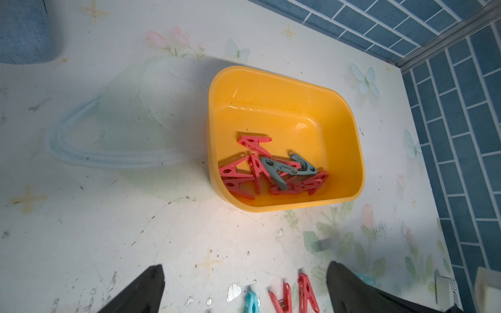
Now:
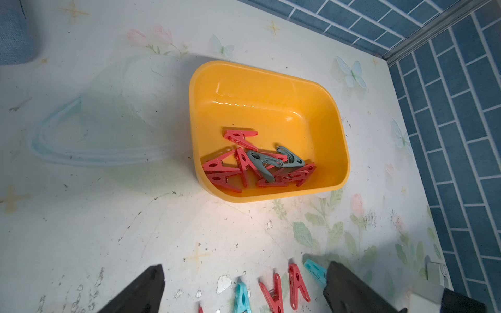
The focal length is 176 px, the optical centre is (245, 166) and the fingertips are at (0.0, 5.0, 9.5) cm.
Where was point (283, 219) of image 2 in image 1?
[294, 228]
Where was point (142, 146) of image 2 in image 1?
[157, 149]
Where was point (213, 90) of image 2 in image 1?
[230, 95]
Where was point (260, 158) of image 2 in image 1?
[273, 165]
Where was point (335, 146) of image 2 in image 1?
[349, 155]
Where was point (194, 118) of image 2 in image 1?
[212, 122]
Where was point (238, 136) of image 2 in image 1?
[252, 142]
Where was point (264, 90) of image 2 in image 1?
[280, 96]
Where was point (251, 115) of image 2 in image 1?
[265, 120]
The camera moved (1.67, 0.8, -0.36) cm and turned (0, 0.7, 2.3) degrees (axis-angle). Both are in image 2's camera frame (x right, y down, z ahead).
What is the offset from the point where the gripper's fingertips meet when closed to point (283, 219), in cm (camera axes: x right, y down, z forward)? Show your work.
In image 1: (294, 228)
Lens distortion: small
Without the rotation = (294, 228) rotated by (0, -0.7, -2.3) degrees = (294, 226)
Disparity in x = 294 − 283 = 11 px
Pixels from centre = 294 − 245 = 49 px
Depth = (focal length × move right − pixels from centre × move ahead) / disparity = (176 × 1.67 − 49 × (-0.36)) / 11 = (293.92 − (-17.64)) / 11 = 311.56 / 11 = 28.3 cm
Right of the camera ≈ 6.2 cm
Down from the camera ≈ 8.0 cm
From the fingertips = (right, down, depth) − fingertips = (6.2, 8.0, 28.3) − (0.0, 5.0, 9.5) = (6.2, 3.0, 18.8) cm
Is that point where the fingertips would close? no
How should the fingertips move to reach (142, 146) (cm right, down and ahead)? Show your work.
In image 1: (157, 149)
Lens distortion: small
Without the rotation = (157, 149) rotated by (0, -0.7, -2.3) degrees = (154, 153)
Disparity in x = 154 − 142 = 12 px
Pixels from centre = 154 − 245 = -91 px
Depth = (focal length × move right − pixels from centre × move ahead) / disparity = (176 × 1.67 − (-91) × (-0.36)) / 12 = (293.92 − 32.76) / 12 = 261.16 / 12 = 21.8 cm
Right of the camera = (x − centre x) × depth / focal length = (142 − 245) × 21.8 / 176 = -12.8 cm
Down from the camera = (y − centre y) × depth / focal length = (146 − 166) × 21.8 / 176 = -2.5 cm
From the fingertips = (right, down, depth) − fingertips = (-12.8, -2.5, 21.8) − (0.0, 5.0, 9.5) = (-12.8, -7.5, 12.3) cm
Is that point where the fingertips would close? no
